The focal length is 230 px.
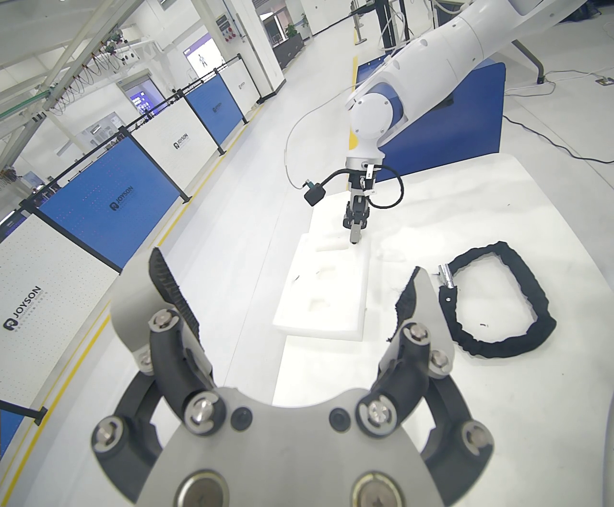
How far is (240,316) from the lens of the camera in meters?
1.491

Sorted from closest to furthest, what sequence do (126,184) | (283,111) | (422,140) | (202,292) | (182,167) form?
(422,140) < (202,292) < (126,184) < (182,167) < (283,111)

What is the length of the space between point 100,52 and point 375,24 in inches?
247.52

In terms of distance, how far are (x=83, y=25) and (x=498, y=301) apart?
760.6cm

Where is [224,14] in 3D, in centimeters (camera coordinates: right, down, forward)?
(-145.2, -507.4, 443.1)

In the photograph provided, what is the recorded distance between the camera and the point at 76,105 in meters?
4.288

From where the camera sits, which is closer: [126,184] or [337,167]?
[337,167]

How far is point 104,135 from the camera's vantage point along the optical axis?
182.33 inches

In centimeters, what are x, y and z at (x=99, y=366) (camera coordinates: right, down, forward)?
(-160.1, 88.9, 178.9)

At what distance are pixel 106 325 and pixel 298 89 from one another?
5.488 metres

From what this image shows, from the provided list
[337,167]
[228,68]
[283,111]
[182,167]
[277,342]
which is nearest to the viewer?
[277,342]

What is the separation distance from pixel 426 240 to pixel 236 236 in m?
1.832

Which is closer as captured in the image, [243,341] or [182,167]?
[243,341]

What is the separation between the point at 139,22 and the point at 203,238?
6.468 meters

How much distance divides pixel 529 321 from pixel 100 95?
726.0cm

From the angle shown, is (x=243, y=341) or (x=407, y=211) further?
(x=243, y=341)

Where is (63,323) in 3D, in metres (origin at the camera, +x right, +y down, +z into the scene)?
(-2.185, 0.625, 2.033)

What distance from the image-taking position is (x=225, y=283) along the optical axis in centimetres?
178.6

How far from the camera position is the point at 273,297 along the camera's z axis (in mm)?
1471

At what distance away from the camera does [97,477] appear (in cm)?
114.3

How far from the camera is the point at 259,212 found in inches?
88.49

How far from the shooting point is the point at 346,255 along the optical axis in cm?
58.5

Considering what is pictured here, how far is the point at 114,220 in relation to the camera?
2542 mm
